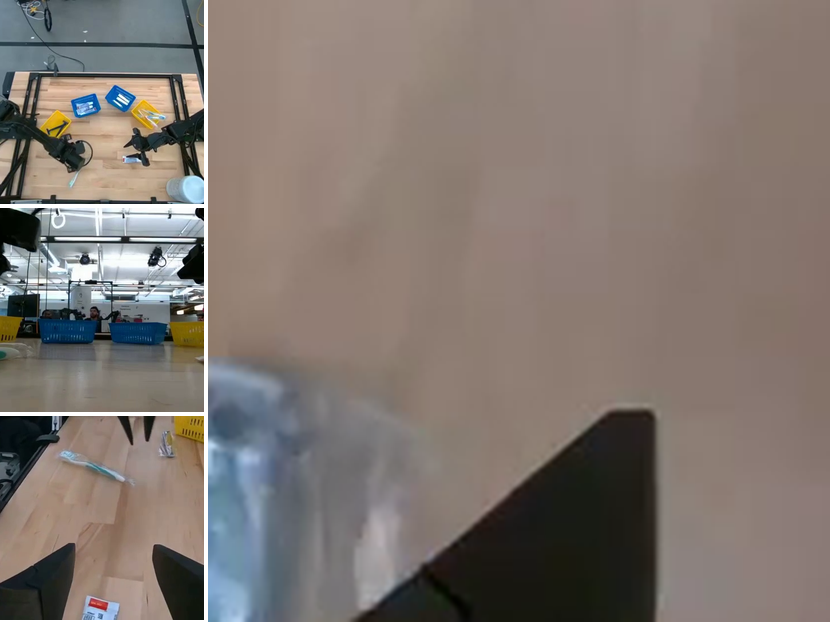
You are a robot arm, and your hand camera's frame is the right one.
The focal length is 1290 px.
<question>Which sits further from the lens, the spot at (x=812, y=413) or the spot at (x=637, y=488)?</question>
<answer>the spot at (x=812, y=413)</answer>
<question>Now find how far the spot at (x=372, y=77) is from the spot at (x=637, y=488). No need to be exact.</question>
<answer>roughly 8cm</answer>
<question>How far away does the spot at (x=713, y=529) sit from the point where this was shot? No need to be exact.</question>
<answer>roughly 16cm</answer>
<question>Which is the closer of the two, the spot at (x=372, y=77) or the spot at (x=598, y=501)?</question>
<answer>the spot at (x=598, y=501)</answer>
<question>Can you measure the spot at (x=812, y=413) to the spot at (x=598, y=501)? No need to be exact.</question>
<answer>roughly 7cm</answer>
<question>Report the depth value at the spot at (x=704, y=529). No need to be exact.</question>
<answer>roughly 16cm</answer>
